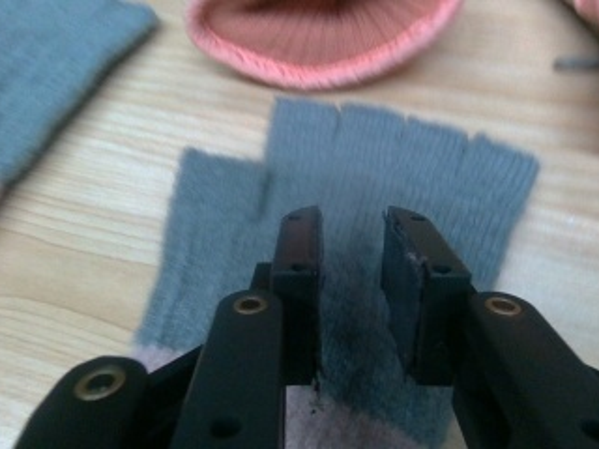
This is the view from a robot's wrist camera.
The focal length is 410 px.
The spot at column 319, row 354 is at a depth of 84mm.
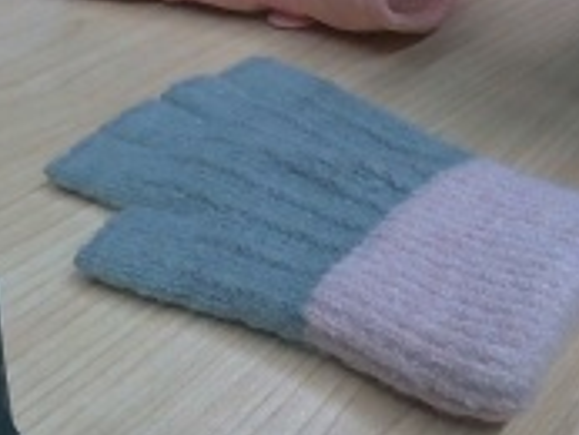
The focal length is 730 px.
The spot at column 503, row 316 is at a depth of 152mm.
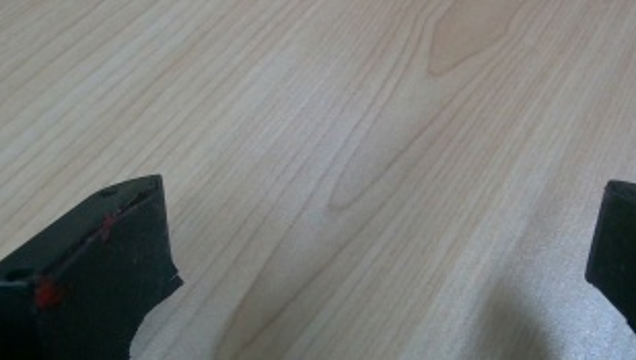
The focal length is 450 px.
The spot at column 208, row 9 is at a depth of 173mm.
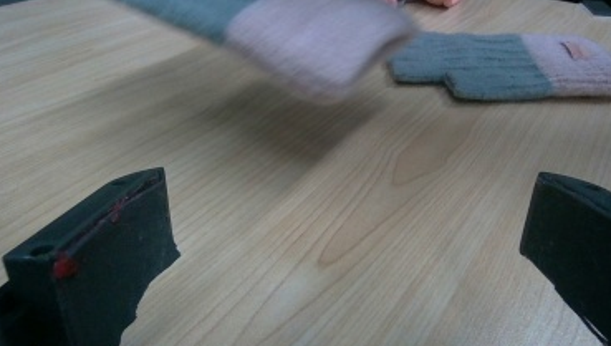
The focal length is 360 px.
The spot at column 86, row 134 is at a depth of 215mm.
